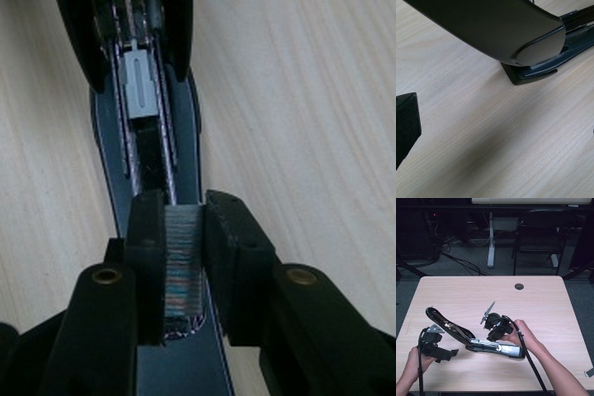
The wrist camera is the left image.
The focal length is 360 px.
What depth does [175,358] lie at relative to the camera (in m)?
0.159

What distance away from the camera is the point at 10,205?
17.6cm

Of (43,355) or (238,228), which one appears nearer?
(43,355)

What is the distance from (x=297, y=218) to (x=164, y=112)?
87 millimetres

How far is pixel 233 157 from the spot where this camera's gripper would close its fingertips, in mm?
83

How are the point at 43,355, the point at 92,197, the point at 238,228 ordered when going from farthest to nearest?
the point at 92,197
the point at 238,228
the point at 43,355

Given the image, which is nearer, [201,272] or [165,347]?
[201,272]

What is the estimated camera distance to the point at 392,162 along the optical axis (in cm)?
19.3

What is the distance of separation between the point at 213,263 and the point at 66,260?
0.110 m

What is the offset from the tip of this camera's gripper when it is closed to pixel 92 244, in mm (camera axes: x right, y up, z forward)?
(-48, -17, 65)

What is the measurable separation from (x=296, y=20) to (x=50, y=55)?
13.3 cm

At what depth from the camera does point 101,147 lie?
17.0cm

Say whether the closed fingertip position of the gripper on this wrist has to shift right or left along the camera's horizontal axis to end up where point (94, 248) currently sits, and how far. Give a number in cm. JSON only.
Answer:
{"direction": "left", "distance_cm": 4.7}

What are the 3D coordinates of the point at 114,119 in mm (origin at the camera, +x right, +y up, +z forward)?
(-40, 38, 169)

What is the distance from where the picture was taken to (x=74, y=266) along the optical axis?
17.5 centimetres

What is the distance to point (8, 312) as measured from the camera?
17.0cm

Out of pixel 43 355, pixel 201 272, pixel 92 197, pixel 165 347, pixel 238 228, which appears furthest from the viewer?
pixel 92 197

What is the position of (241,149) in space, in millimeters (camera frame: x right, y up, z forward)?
(22, 25, 188)

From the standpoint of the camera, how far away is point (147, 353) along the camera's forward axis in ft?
0.523

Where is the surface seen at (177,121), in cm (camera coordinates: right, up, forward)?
(-1.0, 3.6, 17.0)

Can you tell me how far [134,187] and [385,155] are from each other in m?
0.130

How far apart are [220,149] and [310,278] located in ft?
0.395

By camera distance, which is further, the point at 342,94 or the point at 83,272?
the point at 342,94

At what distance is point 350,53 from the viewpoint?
19.8cm

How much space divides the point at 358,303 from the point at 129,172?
5.03 inches

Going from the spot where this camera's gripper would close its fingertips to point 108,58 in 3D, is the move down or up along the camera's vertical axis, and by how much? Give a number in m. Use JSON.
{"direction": "up", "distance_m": 0.066}

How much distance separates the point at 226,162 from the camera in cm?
18.7
